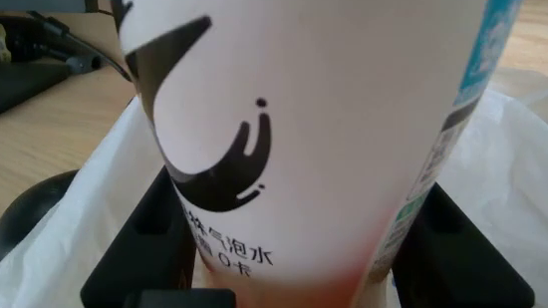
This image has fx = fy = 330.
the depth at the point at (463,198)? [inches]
7.6 in

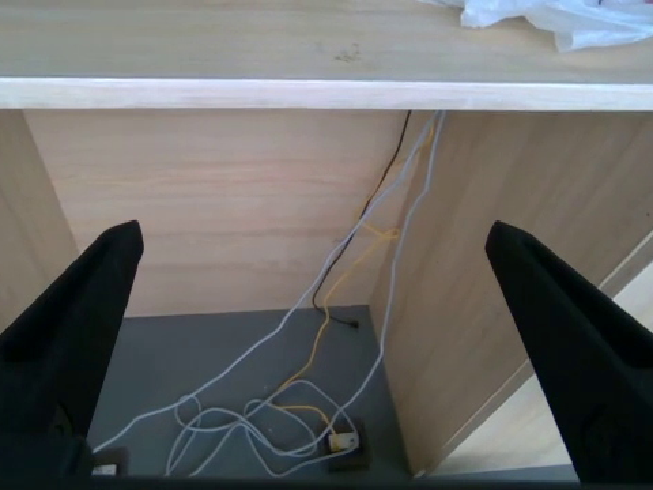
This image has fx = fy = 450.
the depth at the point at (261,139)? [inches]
33.1 in

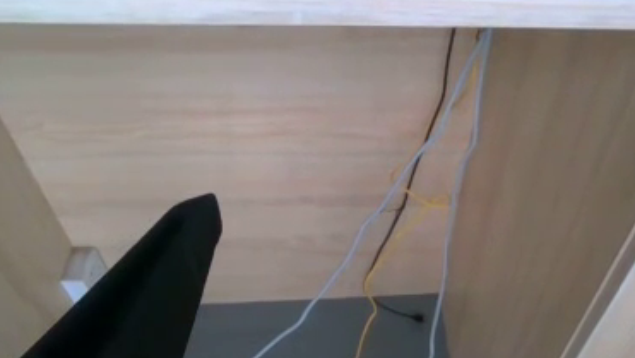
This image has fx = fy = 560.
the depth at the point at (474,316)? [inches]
35.6 in

